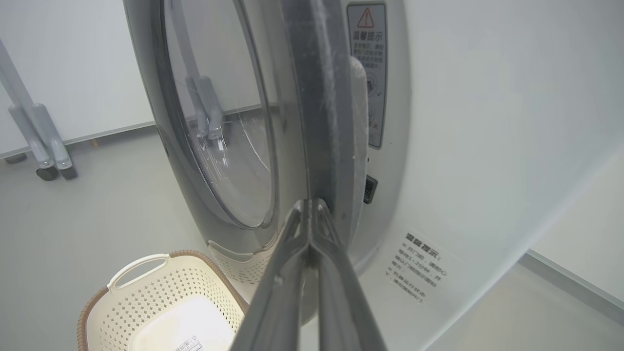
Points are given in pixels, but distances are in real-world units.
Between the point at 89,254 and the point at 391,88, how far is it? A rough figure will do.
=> About 81 centimeters
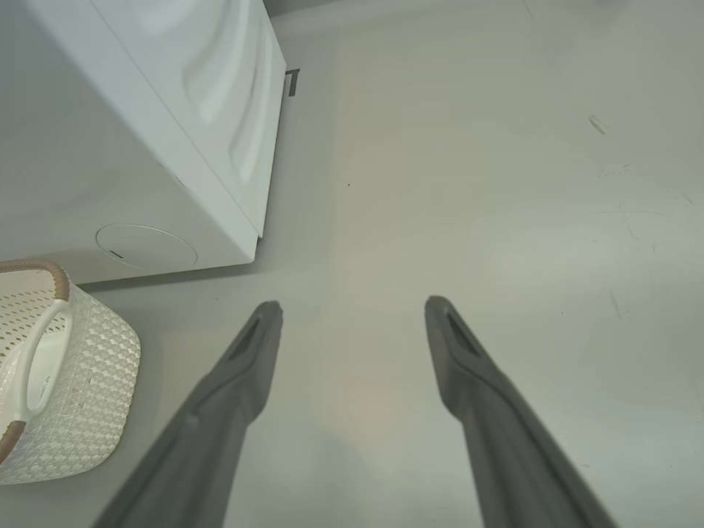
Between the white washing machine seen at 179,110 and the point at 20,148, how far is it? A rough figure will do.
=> About 13 centimeters
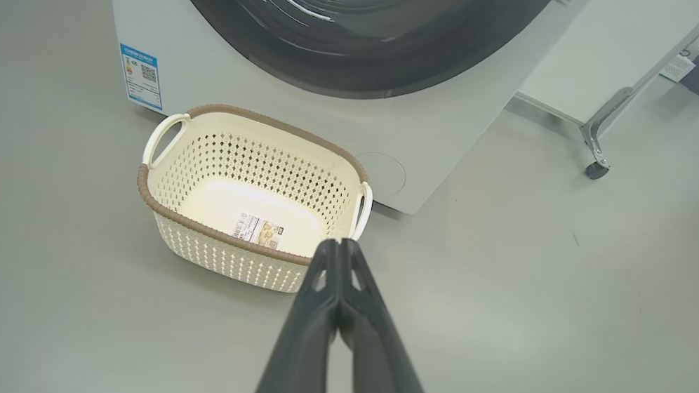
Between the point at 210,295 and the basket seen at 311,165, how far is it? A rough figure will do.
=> About 25 centimeters
